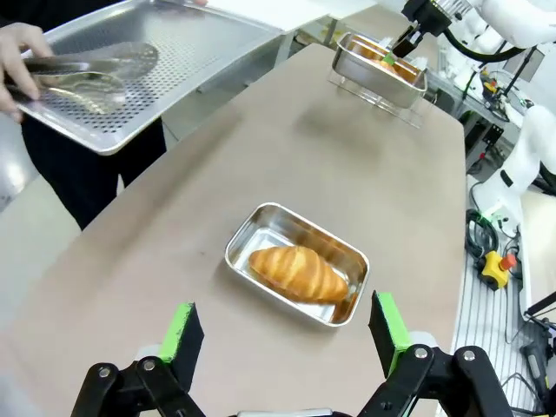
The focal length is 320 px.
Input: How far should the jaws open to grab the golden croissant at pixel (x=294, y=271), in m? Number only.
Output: 0.073
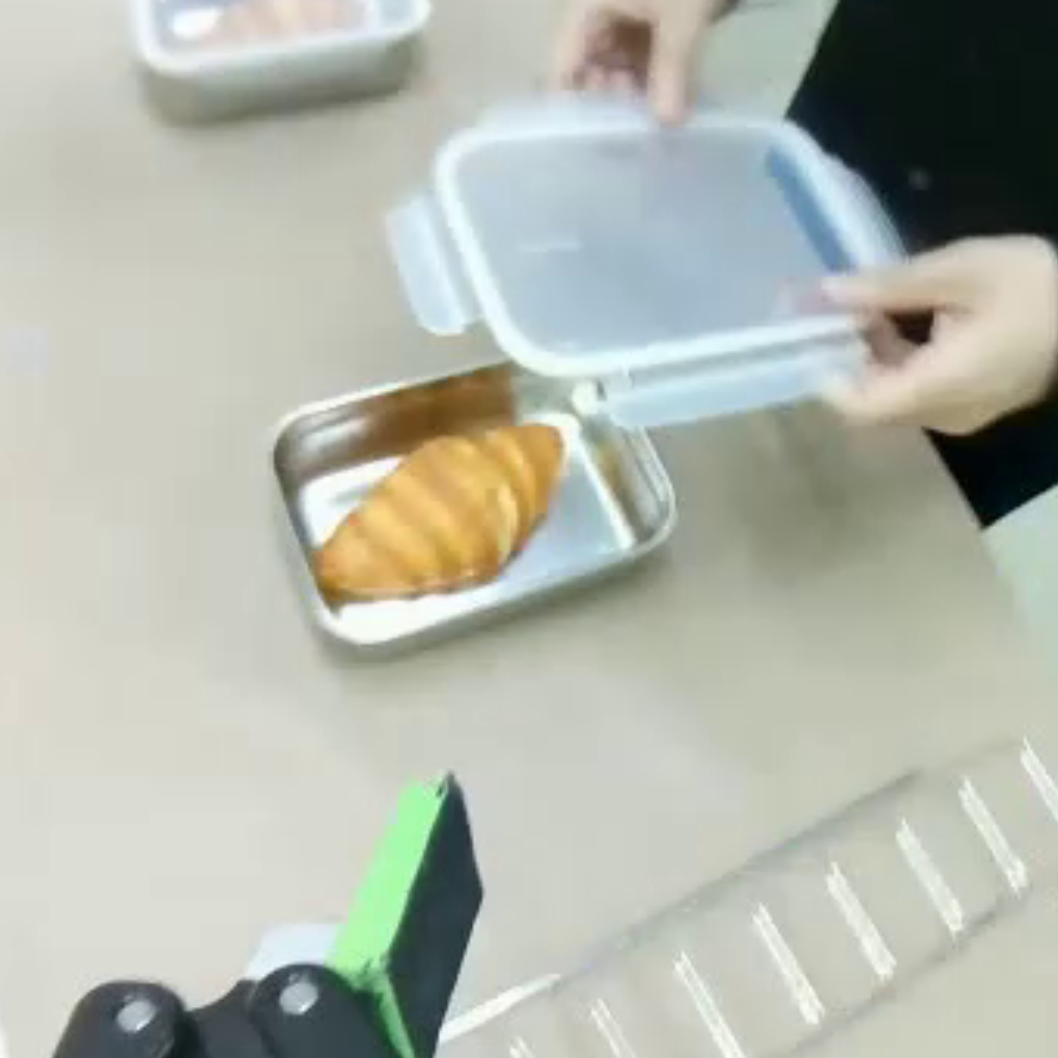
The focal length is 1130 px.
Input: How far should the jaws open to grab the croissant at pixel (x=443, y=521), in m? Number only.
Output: 0.074
